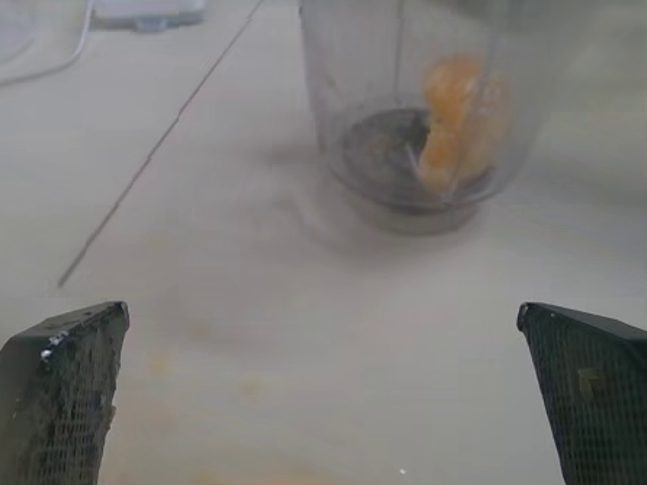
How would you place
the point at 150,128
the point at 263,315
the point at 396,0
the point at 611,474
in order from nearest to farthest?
the point at 611,474
the point at 396,0
the point at 263,315
the point at 150,128

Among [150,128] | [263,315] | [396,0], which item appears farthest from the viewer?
[150,128]

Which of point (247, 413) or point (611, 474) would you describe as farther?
point (247, 413)

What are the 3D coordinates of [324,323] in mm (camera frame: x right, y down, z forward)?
(0, 35, 248)

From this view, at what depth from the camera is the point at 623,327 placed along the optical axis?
83mm

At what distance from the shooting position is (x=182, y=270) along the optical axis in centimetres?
26.9

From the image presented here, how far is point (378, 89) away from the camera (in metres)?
0.229

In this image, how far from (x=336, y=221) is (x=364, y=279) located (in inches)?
1.67

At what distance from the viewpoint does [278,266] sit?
27.3 centimetres

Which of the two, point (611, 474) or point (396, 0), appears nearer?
point (611, 474)

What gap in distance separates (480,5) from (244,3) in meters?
0.343

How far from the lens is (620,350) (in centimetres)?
7.6

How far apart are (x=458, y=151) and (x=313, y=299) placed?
8.9 cm

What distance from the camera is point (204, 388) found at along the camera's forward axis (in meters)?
0.221

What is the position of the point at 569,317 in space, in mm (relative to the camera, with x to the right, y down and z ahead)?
(36, 11, 88)

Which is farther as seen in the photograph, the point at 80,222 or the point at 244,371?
the point at 80,222

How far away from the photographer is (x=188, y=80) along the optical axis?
0.400 metres

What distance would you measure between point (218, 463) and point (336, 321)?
0.263 ft

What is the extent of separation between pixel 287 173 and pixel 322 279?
83 mm

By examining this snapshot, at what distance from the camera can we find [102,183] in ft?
1.035

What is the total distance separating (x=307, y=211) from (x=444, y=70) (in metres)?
0.110

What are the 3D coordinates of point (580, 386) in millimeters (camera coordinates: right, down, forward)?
(36, 21, 84)

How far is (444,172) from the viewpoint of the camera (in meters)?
0.257
